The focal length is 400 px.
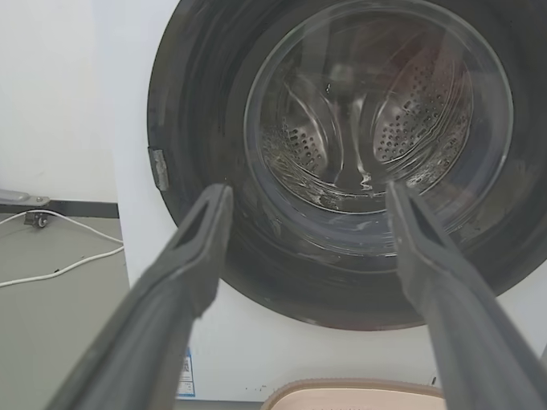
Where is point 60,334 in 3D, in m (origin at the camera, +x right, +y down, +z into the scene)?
(-0.416, 0.253, 0.839)

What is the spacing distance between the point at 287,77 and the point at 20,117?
944 mm

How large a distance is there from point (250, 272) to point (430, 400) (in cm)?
30.6

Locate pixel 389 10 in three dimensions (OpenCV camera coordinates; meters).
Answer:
(0.115, -0.196, 0.373)

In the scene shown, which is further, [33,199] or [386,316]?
[33,199]

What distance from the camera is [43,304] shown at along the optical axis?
91.3 centimetres

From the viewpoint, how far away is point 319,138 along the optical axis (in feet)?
1.598

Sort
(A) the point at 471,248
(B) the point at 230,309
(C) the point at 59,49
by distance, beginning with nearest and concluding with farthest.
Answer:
(A) the point at 471,248 < (B) the point at 230,309 < (C) the point at 59,49

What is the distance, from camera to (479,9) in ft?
1.133

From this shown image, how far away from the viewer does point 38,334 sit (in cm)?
83.7

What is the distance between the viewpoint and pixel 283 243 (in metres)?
0.497

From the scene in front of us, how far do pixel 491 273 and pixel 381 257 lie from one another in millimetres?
135

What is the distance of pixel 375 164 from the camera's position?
0.501m

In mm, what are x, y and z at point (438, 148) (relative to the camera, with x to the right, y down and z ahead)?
(209, -72, 482)

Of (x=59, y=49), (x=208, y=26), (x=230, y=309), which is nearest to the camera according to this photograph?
(x=208, y=26)

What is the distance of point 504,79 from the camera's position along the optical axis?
383 mm

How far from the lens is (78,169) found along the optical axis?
1.152 metres

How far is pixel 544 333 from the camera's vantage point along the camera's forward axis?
55.6cm

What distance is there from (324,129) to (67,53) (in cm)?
80.8

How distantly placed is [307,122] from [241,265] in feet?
0.625

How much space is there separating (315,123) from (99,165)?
33.38 inches

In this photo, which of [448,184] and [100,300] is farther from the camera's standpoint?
[100,300]
